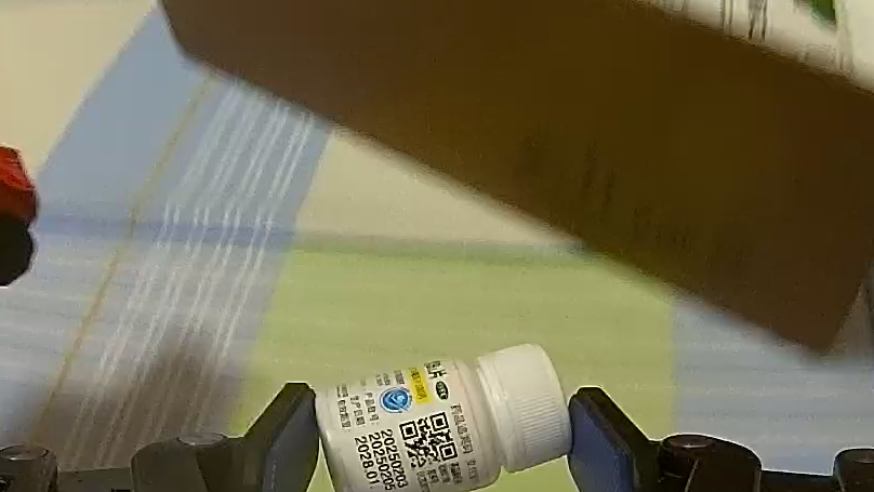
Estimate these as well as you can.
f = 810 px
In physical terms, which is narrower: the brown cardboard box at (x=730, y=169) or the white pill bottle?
The white pill bottle
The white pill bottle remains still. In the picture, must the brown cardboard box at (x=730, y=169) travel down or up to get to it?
Down
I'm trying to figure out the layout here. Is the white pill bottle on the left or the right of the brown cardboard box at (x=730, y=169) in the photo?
Left
